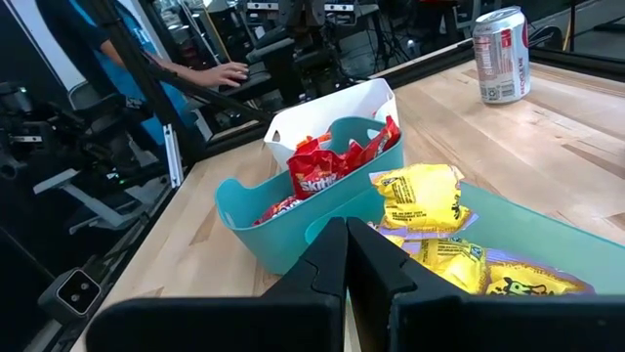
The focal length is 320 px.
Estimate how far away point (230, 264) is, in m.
0.376
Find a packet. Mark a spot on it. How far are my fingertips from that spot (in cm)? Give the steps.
Where the fingertips would meet: at (349, 230), depth ≈ 10.9 cm
Packet: at (420, 187), depth ≈ 24.4 cm
Forward = object depth − fingertip depth = 24.4 − 10.9 = 13.5 cm
Right of the fingertips ≈ 6.8 cm
Down from the fingertips ≈ -1.0 cm
Distance = √(forward² + right² + down²) = √(13.5² + 6.8² + (-1.0)²) = 15.1 cm
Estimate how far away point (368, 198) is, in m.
0.292
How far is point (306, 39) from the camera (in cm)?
62.5
